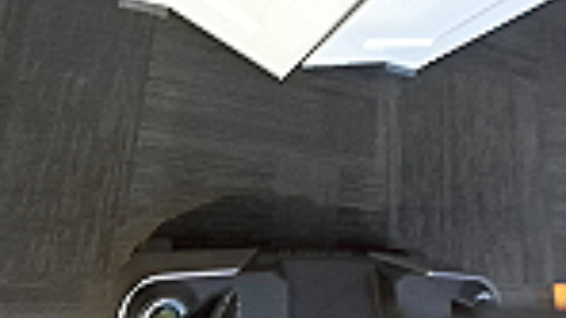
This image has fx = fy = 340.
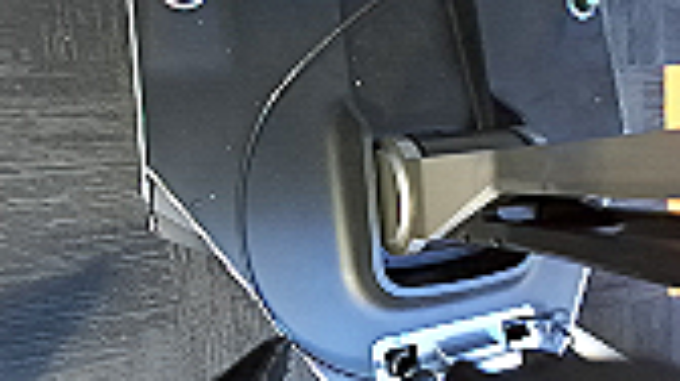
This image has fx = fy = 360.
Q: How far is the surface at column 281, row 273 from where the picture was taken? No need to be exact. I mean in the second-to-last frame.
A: about 52 centimeters
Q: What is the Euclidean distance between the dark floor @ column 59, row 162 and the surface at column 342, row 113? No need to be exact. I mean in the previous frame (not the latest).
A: about 65 centimeters
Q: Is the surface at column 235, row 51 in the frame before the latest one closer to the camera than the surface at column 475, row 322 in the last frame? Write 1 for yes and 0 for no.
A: 0
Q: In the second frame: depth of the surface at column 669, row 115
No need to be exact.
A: about 99 centimeters
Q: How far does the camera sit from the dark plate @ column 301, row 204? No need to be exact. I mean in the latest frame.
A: about 39 centimeters
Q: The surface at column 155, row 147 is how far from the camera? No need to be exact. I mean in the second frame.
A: about 36 centimeters
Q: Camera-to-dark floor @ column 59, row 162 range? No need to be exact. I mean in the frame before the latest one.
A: about 65 centimeters
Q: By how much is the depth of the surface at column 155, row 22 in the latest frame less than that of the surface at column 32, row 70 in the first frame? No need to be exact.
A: 29 centimeters
